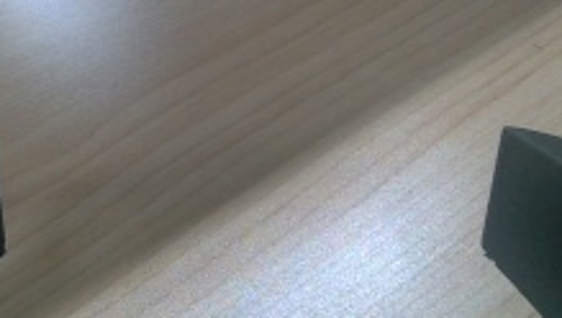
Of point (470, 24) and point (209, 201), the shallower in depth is point (209, 201).
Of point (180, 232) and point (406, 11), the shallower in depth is point (180, 232).
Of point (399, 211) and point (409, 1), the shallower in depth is point (399, 211).
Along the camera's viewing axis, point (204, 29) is 20.6cm out.
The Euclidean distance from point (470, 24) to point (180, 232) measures 12.6cm.
